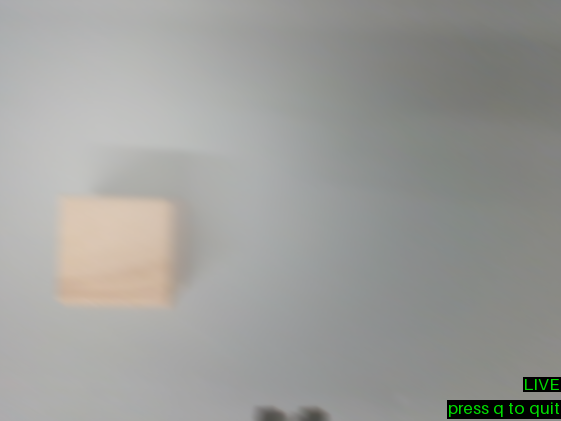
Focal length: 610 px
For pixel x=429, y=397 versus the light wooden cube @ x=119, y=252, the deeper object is pixel x=429, y=397.
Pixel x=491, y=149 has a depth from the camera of 11 in.
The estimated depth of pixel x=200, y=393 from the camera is 12 in.
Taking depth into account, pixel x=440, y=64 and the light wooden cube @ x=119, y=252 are 7 in apart.
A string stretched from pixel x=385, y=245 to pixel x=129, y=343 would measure 5 in.
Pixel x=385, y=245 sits 11 in from the camera.
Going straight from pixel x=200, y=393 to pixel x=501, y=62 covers 8 in.
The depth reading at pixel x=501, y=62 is 11 in.
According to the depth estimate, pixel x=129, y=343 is 11 in from the camera.
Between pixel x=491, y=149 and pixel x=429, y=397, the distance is 5 in.
